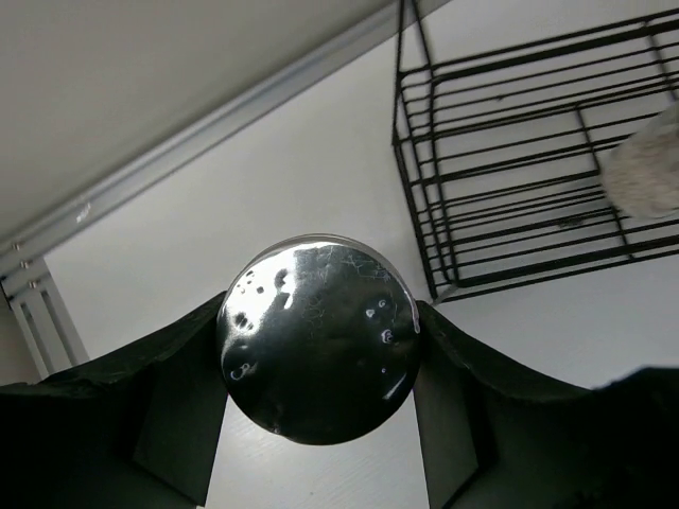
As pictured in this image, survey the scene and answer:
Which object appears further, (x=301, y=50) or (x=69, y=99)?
(x=301, y=50)

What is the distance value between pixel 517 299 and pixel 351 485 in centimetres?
26.2

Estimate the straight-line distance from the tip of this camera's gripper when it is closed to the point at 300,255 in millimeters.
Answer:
40

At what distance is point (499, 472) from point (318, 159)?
1.522 feet

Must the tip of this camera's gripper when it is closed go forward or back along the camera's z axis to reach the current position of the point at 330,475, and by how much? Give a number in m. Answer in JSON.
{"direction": "forward", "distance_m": 0.281}

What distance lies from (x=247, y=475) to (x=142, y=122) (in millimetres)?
419

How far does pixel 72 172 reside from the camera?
499 millimetres

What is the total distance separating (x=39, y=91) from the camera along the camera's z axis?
1.265 feet

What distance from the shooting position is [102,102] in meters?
0.435

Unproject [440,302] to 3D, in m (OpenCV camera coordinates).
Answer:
(0.110, 0.048, 0.453)

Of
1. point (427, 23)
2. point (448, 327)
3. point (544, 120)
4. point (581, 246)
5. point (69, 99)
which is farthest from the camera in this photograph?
point (427, 23)

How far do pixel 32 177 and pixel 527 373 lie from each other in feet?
1.855

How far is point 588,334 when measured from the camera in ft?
1.425

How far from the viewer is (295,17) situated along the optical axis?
18.88 inches

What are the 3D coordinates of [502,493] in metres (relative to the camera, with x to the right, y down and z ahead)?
(0.027, 0.039, 0.069)

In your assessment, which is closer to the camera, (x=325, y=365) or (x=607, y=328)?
(x=325, y=365)

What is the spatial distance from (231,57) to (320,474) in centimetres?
47.2

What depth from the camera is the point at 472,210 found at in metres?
0.471

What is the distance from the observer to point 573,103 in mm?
480

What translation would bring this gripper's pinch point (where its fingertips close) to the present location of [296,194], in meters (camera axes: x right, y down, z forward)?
(-0.045, -0.092, 0.346)

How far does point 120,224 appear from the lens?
0.511 m

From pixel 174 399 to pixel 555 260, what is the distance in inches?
17.77

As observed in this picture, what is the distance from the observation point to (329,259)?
0.372ft

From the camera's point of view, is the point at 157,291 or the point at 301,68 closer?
the point at 157,291

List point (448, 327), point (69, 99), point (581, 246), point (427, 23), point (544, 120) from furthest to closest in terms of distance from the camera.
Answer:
point (427, 23) > point (544, 120) > point (581, 246) > point (69, 99) > point (448, 327)

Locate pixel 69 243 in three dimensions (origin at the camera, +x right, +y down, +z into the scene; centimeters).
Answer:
(-33.6, -1.9, 51.3)

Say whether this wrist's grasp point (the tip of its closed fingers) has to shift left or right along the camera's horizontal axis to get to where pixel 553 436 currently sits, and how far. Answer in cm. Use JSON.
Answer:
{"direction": "right", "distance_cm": 3.2}
